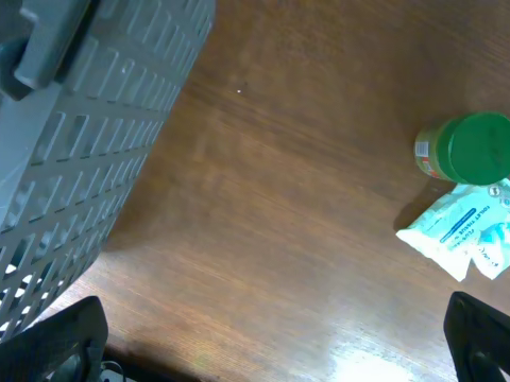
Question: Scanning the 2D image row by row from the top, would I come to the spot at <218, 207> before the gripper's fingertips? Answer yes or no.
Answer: Yes

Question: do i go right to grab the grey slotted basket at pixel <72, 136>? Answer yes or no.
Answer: No

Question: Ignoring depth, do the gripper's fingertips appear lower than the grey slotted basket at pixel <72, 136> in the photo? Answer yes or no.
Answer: Yes

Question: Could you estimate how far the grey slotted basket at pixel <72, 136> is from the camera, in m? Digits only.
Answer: 0.182

